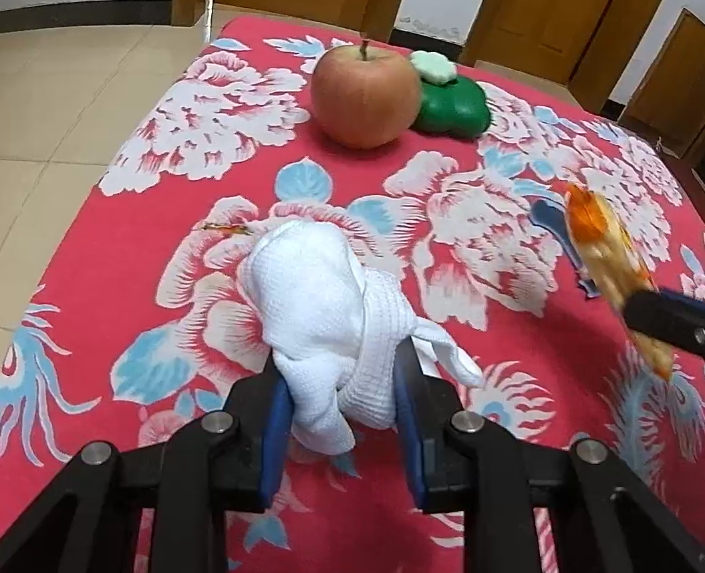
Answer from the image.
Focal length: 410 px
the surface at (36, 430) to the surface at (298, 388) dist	11 cm
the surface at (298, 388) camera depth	10 cm
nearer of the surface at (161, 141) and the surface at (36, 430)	the surface at (36, 430)
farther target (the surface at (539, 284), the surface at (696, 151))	the surface at (696, 151)
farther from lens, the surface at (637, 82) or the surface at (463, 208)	the surface at (637, 82)
